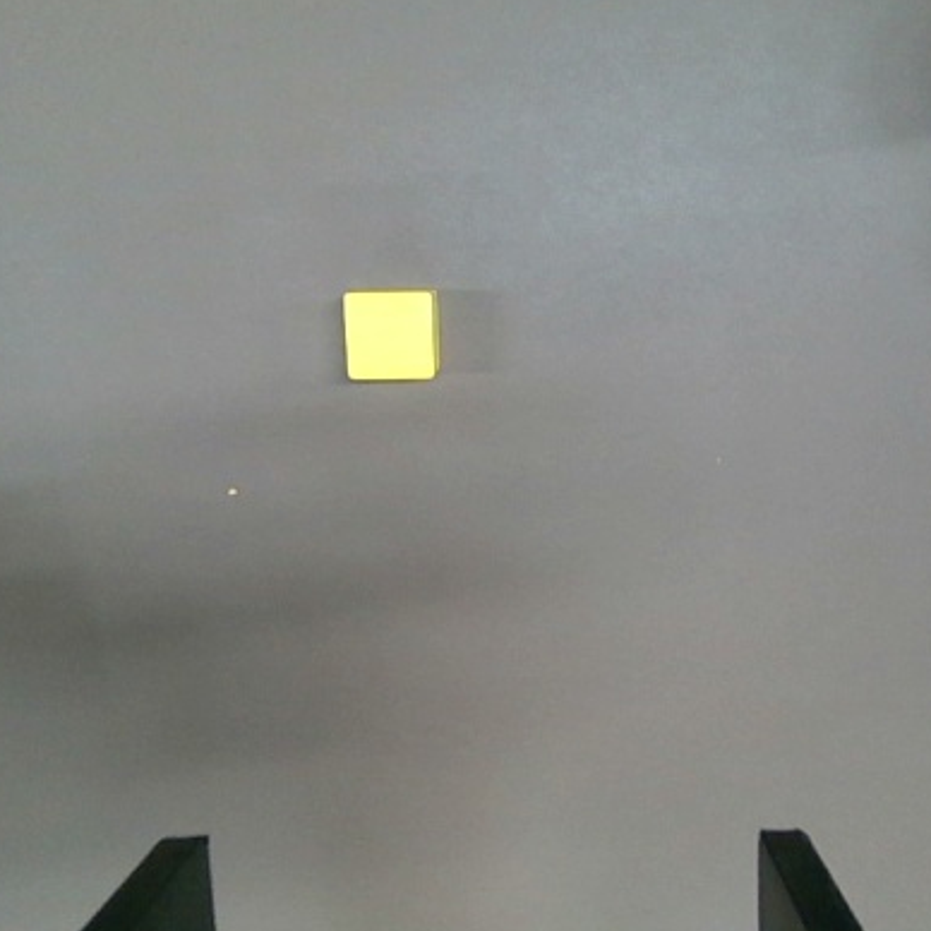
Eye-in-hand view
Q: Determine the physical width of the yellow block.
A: Roughly 51 mm.
